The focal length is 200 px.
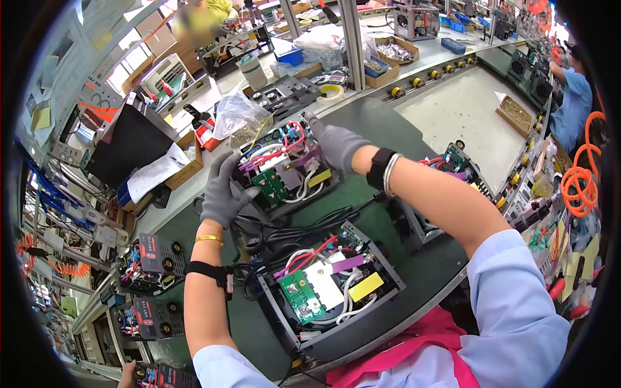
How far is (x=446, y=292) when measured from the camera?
332 mm

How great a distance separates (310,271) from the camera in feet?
1.081

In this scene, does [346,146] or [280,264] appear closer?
[346,146]

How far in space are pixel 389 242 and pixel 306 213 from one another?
0.687ft

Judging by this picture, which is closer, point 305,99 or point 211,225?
point 211,225

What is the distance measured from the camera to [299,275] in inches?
12.72

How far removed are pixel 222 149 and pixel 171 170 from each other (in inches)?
8.98

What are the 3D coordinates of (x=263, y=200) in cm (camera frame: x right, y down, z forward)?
(-10.5, 2.3, 41.4)

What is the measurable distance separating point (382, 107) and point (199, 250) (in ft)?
2.072

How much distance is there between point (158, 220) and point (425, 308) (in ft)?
2.892

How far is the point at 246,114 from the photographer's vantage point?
612 mm

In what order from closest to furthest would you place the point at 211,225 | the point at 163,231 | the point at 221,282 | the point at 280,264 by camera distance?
1. the point at 221,282
2. the point at 211,225
3. the point at 280,264
4. the point at 163,231

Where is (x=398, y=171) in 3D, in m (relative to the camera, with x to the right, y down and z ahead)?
(0.117, -0.025, 0.252)

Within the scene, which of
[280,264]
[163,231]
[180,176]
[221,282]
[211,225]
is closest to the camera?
[221,282]

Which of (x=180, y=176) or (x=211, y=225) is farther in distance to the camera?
(x=180, y=176)

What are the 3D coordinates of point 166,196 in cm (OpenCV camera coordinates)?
(-58.3, 2.8, 63.8)

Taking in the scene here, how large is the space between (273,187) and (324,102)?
40.2cm

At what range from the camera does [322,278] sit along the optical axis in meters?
0.321

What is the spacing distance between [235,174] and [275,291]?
0.230 metres

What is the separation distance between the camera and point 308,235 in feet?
1.440

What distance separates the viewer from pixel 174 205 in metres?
0.604

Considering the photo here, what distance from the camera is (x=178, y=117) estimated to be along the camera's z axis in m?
1.128

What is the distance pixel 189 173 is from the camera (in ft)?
2.129
